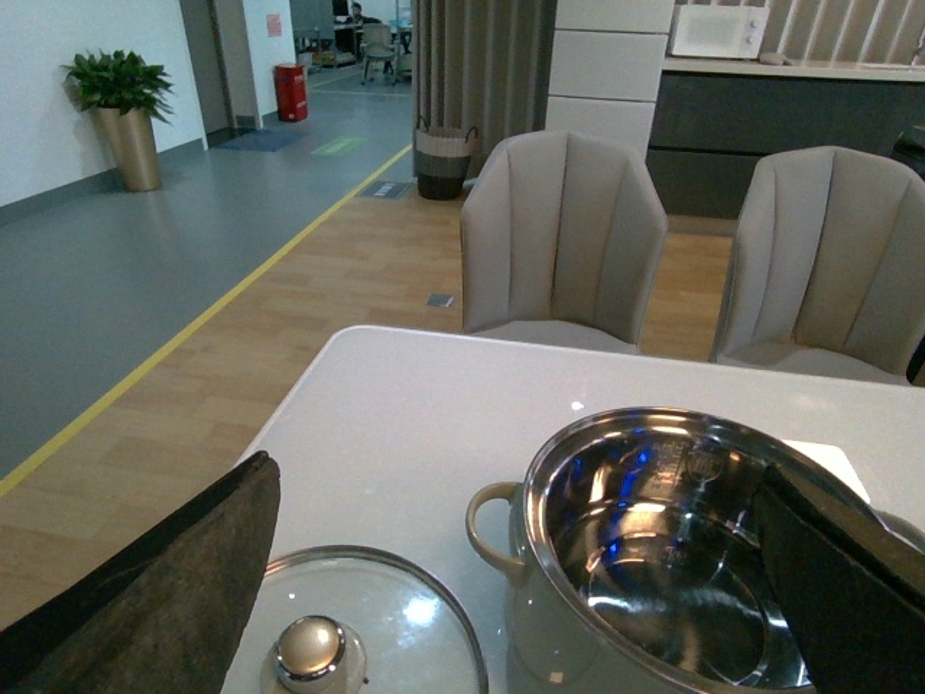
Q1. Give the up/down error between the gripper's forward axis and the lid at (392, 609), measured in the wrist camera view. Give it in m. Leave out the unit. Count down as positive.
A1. 0.342

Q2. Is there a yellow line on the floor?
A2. Yes, there is.

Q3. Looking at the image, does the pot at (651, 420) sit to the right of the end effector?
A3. yes

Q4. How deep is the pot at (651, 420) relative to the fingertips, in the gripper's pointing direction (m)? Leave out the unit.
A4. 0.290

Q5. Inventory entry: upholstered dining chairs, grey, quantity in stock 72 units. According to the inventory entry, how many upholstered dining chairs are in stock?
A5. There are 72 units in stock.

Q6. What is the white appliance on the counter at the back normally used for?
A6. It is normally used for heating up food.

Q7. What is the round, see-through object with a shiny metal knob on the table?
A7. It is a glass lid.

